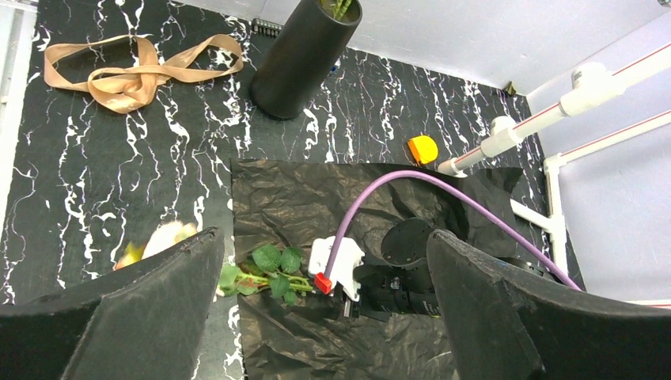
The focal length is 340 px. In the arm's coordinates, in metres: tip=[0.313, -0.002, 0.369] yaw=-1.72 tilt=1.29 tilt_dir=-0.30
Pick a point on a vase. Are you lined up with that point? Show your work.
Vase: at (313, 39)
Where the gripper would land if lowered straight down: (198, 293)
Gap right in the image ≈ 0.069 m
Gap up in the image ≈ 0.296 m
Image right, in the arm's axes = (cos(yaw), sin(yaw)) = (cos(-1.72), sin(-1.72)) = (-0.149, -0.989)
Image up, in the arm's axes = (-sin(yaw), cos(yaw)) = (0.989, -0.149)
Move = gap right × image right + gap up × image up = 0.069 × (-0.149, -0.989) + 0.296 × (0.989, -0.149) = (0.282, -0.112) m
New position = tip + move = (0.313, -0.002) + (0.282, -0.112) = (0.595, -0.114) m
Length of the move = √(0.282² + (-0.112)²) = 0.303 m
Lined up (within 0.02 m)? 0.303 ≥ 0.02, so no
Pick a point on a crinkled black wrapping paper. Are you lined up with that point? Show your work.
Crinkled black wrapping paper: at (304, 343)
Where the gripper would land if lowered straight down: (198, 293)
Gap right in the image ≈ 0.150 m
Gap up in the image ≈ -0.061 m
Image right, in the arm's axes = (cos(yaw), sin(yaw)) = (cos(-1.72), sin(-1.72)) = (-0.149, -0.989)
Image up, in the arm's axes = (-sin(yaw), cos(yaw)) = (0.989, -0.149)
Move = gap right × image right + gap up × image up = 0.150 × (-0.149, -0.989) + (-0.061) × (0.989, -0.149) = (-0.083, -0.139) m
New position = tip + move = (0.313, -0.002) + (-0.083, -0.139) = (0.230, -0.141) m
Length of the move = √((-0.083)² + (-0.139)²) = 0.162 m
Lined up (within 0.02 m)? 0.162 ≥ 0.02, so no
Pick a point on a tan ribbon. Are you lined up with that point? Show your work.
Tan ribbon: at (124, 91)
Where the gripper would land if lowered straight down: (198, 293)
Gap right in the image ≈ -0.133 m
Gap up in the image ≈ 0.255 m
Image right, in the arm's axes = (cos(yaw), sin(yaw)) = (cos(-1.72), sin(-1.72)) = (-0.149, -0.989)
Image up, in the arm's axes = (-sin(yaw), cos(yaw)) = (0.989, -0.149)
Move = gap right × image right + gap up × image up = -0.133 × (-0.149, -0.989) + 0.255 × (0.989, -0.149) = (0.272, 0.094) m
New position = tip + move = (0.313, -0.002) + (0.272, 0.094) = (0.585, 0.092) m
Length of the move = √(0.272² + 0.094²) = 0.288 m
Lined up (within 0.02 m)? 0.288 ≥ 0.02, so no
